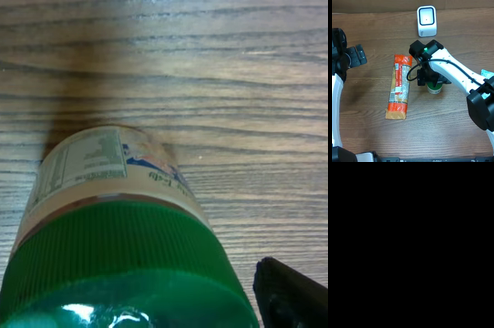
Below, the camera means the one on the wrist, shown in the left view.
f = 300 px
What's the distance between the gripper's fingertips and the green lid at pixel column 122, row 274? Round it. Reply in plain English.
From the end effector fingertips to the green lid at pixel column 122, row 274 it is 3 cm.
